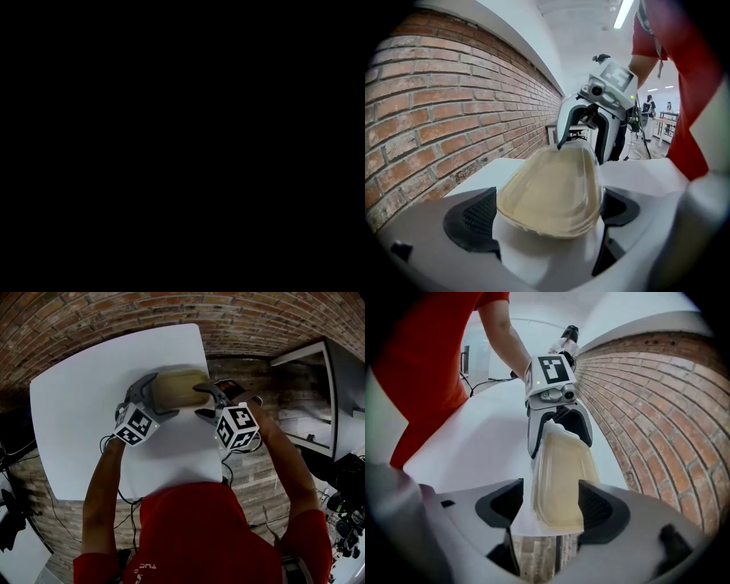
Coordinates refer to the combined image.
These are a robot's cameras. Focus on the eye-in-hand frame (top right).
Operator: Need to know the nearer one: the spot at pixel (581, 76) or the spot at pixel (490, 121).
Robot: Closer: the spot at pixel (490, 121)
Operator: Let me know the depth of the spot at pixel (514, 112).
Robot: Close to 54.6 cm.
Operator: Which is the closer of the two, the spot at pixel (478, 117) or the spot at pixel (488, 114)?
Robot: The spot at pixel (478, 117) is in front.
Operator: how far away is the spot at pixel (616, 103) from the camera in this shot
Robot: About 12.4 cm from the camera.
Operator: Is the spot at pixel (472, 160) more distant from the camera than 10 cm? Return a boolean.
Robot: true
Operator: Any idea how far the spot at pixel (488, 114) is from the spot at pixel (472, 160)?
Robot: roughly 22.1 cm
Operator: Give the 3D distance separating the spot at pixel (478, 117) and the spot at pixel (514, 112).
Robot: Looks like 27.1 cm.
